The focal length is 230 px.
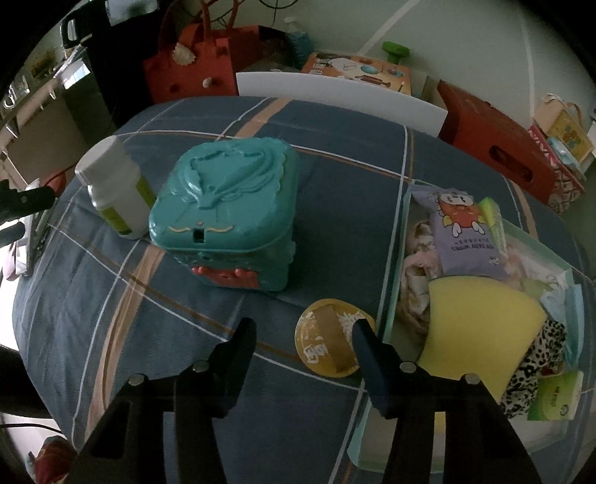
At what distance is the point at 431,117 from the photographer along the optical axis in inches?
11.51

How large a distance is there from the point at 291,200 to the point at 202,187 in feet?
0.15

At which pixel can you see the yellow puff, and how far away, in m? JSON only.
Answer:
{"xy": [332, 348], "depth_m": 0.134}

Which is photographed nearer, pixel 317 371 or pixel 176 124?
pixel 317 371

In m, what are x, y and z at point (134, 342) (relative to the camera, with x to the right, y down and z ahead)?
(-0.139, 0.066, 0.146)

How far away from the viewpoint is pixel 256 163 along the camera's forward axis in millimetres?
109

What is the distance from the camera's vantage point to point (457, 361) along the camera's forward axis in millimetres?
90

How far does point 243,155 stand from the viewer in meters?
0.11

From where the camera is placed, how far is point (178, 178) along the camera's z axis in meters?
0.11

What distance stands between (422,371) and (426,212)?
0.442 feet

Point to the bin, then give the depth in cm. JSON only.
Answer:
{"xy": [406, 343], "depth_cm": 14.6}

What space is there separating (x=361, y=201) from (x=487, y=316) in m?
0.16

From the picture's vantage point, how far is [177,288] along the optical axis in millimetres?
169

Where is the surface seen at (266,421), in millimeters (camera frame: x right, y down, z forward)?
(-24, 107, 127)

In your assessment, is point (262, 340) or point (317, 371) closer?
point (317, 371)

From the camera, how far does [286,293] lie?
16.9 cm

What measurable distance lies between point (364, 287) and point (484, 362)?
10.5 centimetres

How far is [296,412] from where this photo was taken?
130mm

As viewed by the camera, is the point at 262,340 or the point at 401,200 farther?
the point at 401,200
